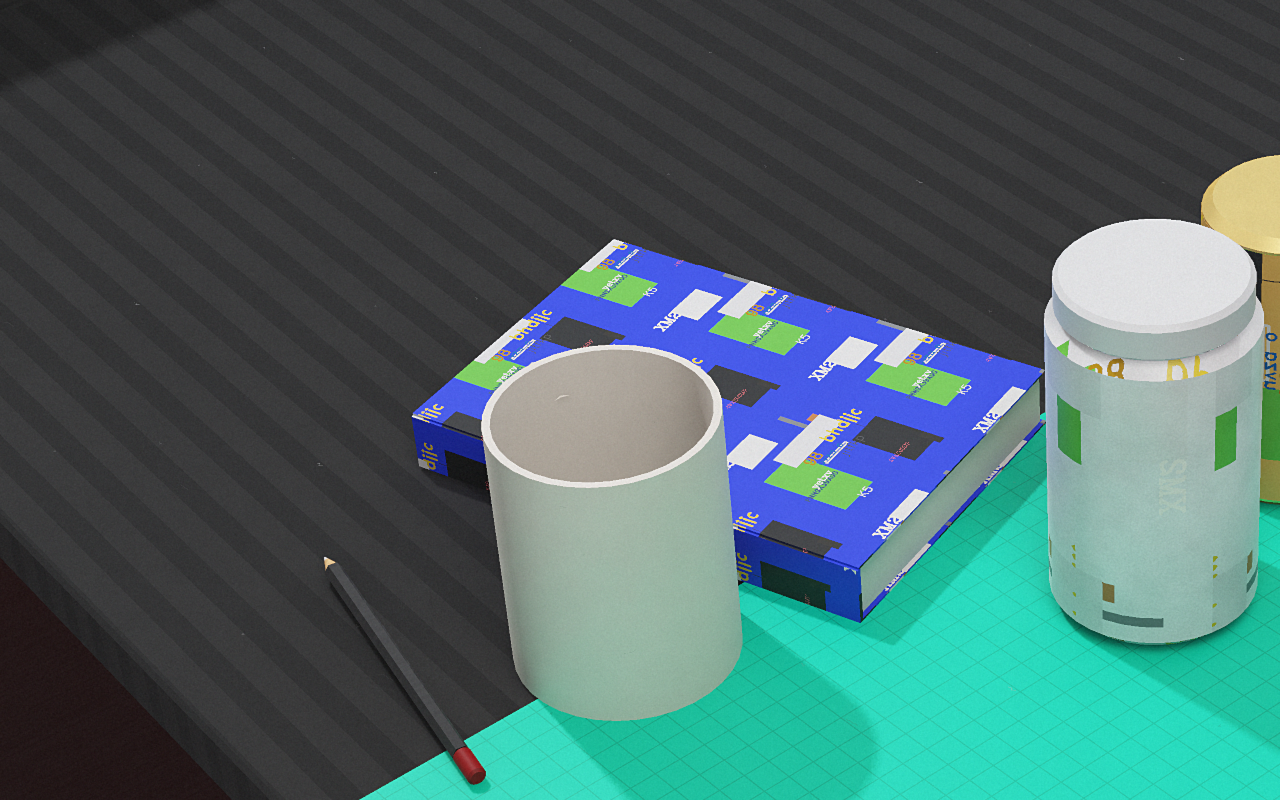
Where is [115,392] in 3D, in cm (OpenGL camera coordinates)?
(-22.2, 0.3, -144.5)

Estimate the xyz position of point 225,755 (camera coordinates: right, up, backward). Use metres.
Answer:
(-0.152, -0.130, -1.254)

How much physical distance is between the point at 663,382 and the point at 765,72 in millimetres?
397

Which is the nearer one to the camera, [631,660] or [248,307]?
[631,660]

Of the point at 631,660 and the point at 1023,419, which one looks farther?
the point at 1023,419

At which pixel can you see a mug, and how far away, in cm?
(617, 551), 119.8 cm

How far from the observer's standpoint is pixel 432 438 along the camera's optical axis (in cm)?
136.7

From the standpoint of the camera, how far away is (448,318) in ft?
4.820

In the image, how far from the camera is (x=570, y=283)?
1.433m

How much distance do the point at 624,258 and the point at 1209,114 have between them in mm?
294

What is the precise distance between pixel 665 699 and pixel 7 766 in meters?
0.806

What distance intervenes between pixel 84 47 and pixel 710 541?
60.3cm

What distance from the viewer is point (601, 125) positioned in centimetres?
158.9

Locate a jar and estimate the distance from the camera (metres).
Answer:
(1153,430), 1.189 metres

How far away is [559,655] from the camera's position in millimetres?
1234

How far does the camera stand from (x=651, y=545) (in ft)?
3.938

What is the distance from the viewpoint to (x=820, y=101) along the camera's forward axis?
158.9 cm

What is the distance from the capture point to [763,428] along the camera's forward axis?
1.339 meters

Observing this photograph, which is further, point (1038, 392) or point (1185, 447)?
point (1038, 392)
